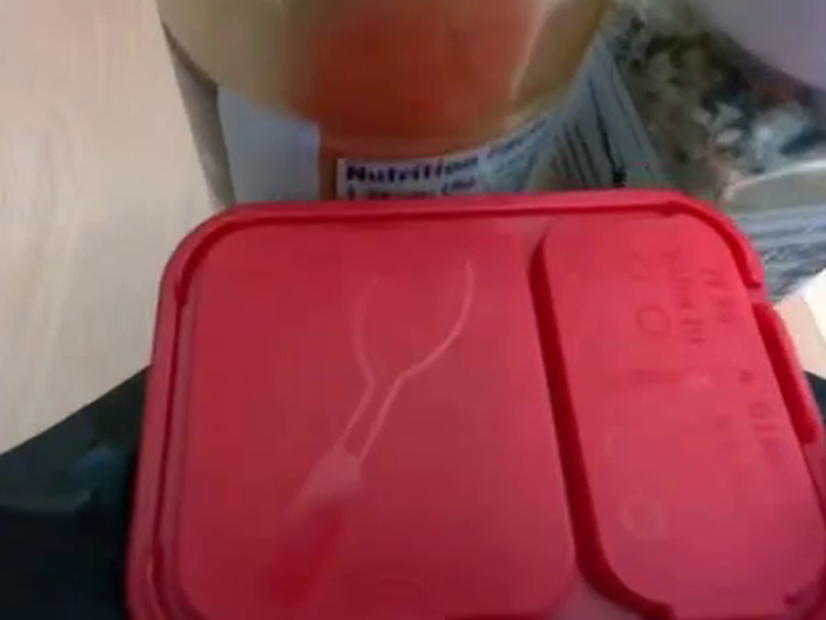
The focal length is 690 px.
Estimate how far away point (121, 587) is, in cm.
6.4
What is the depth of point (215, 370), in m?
0.066
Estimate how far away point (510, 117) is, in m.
0.076
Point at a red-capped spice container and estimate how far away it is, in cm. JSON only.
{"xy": [483, 389], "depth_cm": 6.5}
